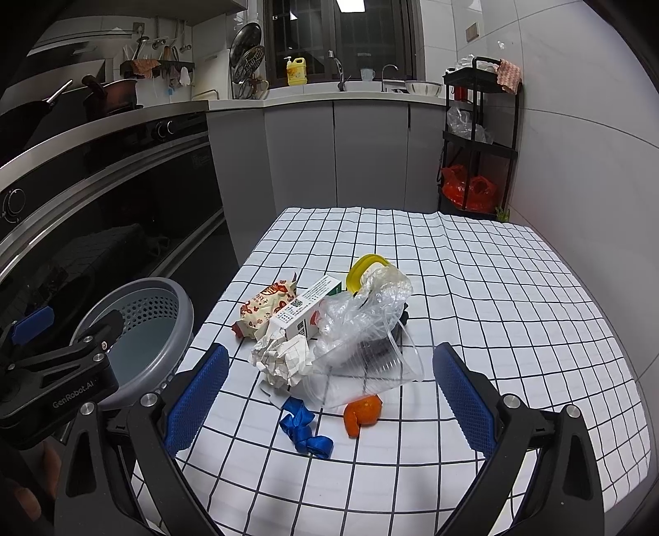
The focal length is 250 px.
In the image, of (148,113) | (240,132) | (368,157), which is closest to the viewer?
(148,113)

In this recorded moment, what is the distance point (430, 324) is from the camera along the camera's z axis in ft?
1.022

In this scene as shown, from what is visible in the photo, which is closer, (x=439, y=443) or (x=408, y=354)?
(x=439, y=443)

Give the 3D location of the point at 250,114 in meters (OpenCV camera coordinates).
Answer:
(-0.366, -0.759, 0.931)

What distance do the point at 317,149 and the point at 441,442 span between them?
4.167 feet

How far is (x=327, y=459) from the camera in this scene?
18.8 cm

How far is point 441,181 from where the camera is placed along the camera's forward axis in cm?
104.5

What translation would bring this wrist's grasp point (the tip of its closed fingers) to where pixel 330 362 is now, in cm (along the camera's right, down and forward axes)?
(-0.1, 4.9, 12.8)

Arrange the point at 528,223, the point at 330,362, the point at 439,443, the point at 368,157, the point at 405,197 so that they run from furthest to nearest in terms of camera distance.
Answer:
the point at 405,197 > the point at 368,157 > the point at 528,223 > the point at 330,362 > the point at 439,443

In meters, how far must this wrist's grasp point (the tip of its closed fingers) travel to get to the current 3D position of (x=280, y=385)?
0.132

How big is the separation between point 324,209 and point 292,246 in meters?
0.186

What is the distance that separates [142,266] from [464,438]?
70.4 cm

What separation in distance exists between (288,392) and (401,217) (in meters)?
0.474

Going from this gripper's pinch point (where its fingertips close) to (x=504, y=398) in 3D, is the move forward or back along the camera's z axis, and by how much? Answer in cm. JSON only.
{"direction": "back", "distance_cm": 6.6}

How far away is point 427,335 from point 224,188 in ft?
2.858

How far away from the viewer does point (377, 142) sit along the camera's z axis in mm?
1082

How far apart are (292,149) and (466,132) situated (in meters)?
0.834

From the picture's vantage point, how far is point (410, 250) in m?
0.458

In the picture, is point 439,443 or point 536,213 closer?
point 439,443

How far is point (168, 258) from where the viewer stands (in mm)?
601

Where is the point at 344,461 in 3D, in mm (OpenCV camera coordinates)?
(12, 162, 185)

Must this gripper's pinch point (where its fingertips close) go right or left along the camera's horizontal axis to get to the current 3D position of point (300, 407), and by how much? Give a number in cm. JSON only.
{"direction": "left", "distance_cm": 3.1}

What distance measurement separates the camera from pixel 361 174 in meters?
1.196

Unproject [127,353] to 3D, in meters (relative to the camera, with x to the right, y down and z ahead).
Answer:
(-0.420, 0.148, 0.380)

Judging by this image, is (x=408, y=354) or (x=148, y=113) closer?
(x=408, y=354)

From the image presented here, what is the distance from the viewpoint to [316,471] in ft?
0.587

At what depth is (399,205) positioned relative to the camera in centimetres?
126.7
